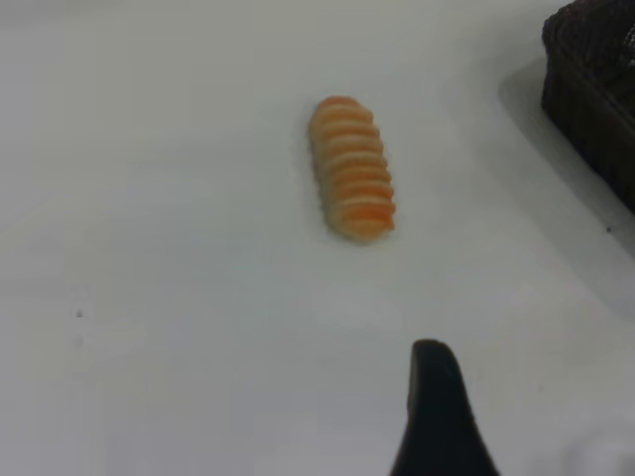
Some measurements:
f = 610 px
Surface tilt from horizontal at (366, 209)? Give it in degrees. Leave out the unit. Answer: 18
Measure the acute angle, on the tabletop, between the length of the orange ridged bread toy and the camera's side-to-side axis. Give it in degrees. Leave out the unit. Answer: 80
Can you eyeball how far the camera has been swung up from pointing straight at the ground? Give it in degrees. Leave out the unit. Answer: 27
